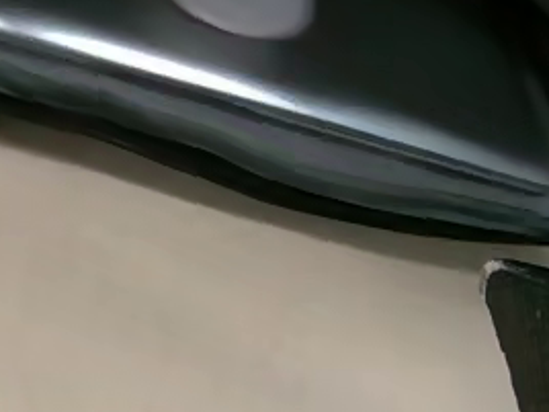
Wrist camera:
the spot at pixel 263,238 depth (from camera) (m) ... 0.267
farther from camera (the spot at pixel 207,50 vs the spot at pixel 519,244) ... spot at pixel 519,244
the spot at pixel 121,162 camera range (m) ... 0.262
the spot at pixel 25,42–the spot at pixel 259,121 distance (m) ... 0.076
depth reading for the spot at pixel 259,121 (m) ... 0.259
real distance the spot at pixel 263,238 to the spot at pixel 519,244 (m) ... 0.100
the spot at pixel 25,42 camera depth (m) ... 0.234
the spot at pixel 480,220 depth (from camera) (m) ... 0.294
